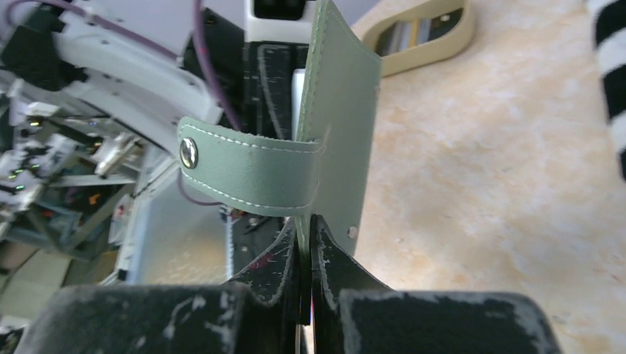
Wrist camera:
Which one is closer up, the dish at x=462, y=24 or the spot at pixel x=173, y=187?
(1) the spot at pixel x=173, y=187
(2) the dish at x=462, y=24
2
If you measured from the camera, would the spot at pixel x=435, y=172 or the spot at pixel x=554, y=150 be closer?
(1) the spot at pixel x=554, y=150
(2) the spot at pixel x=435, y=172
1
Between the spot at pixel x=141, y=251 and the spot at pixel x=244, y=6, which is further from where the shot was taken?
(1) the spot at pixel x=141, y=251
(2) the spot at pixel x=244, y=6
1
Am I right that the spot at pixel x=590, y=248 is closer to the camera than the spot at pixel x=474, y=228, or not?
(1) Yes
(2) No
1
Please give distance of the dish at x=462, y=24 from the spot at pixel x=474, y=228.
(1) 18.5 centimetres
(2) 45.0 centimetres
(3) 28.9 centimetres
3
